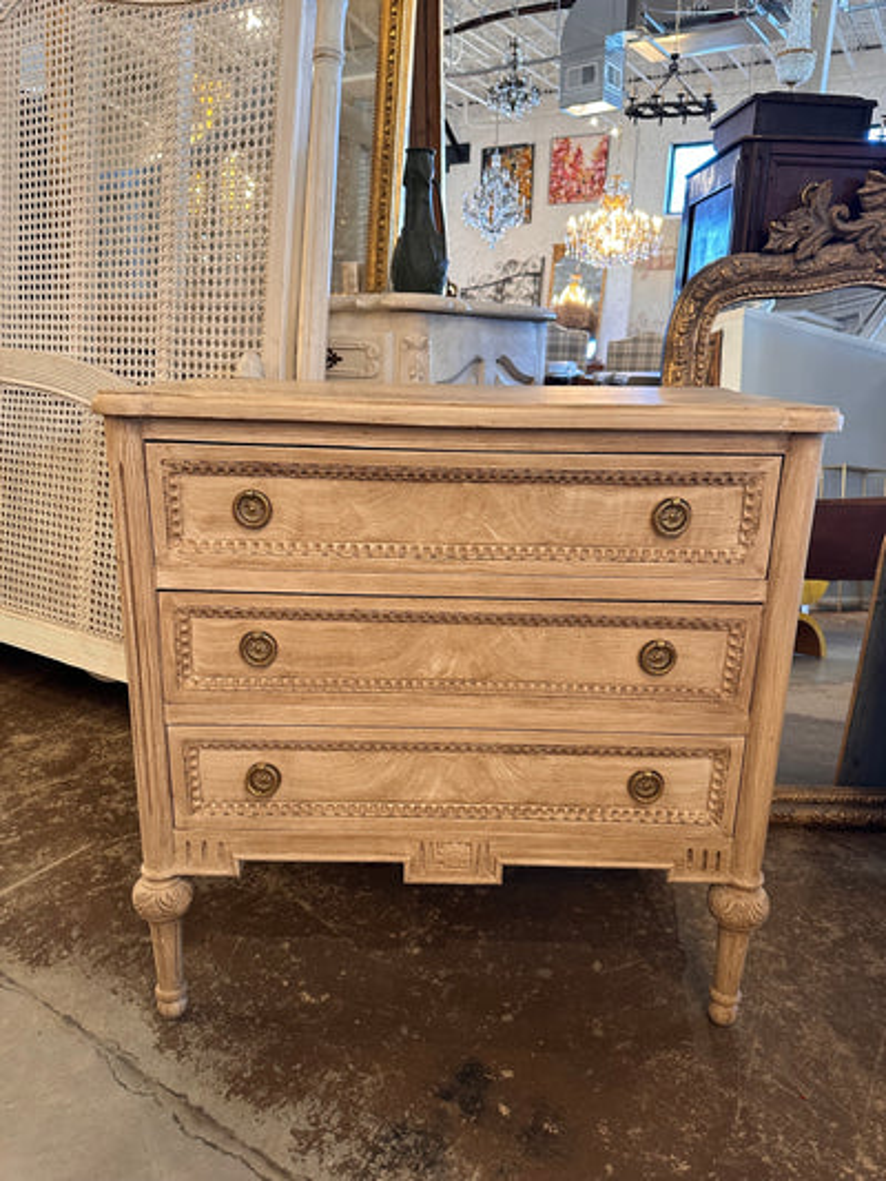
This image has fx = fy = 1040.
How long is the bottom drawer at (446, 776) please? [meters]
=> About 0.72 m.
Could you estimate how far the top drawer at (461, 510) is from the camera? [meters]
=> About 1.23 m.
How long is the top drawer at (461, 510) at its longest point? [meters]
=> About 0.74 m.
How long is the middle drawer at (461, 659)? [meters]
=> About 0.72 m.
